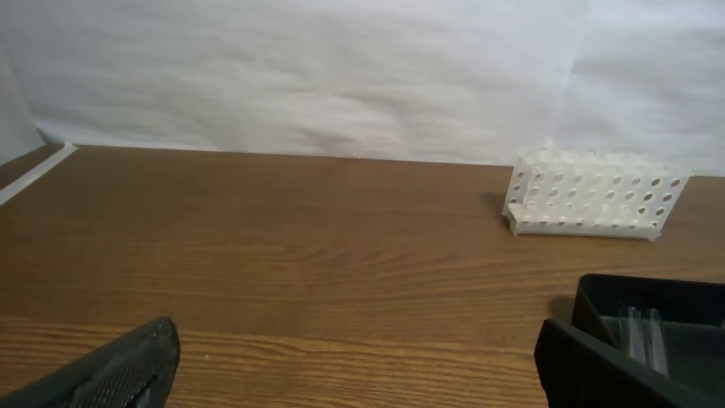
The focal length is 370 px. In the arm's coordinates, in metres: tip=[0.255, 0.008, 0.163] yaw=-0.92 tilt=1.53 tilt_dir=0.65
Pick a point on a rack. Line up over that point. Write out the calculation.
Rack: at (595, 196)
Spot straight below the gripper: below the image
Gap right in the image: about 0.272 m
Gap up in the image: about 0.337 m
Image right, in the arm's axes = (cos(yaw), sin(yaw)) = (cos(-0.92), sin(-0.92)) = (0.606, -0.796)
Image up, in the arm's axes = (-sin(yaw), cos(yaw)) = (0.796, 0.606)
Move = gap right * image right + gap up * image up = 0.272 * (0.606, -0.796) + 0.337 * (0.796, 0.606) = (0.433, -0.012) m
Target = tip + move = (0.255, 0.008) + (0.433, -0.012) = (0.688, -0.004) m
Length of the move = sqrt(0.433^2 + (-0.012)^2) = 0.433 m
Already lined up (within 0.02 m)? 0.433 >= 0.02, so no
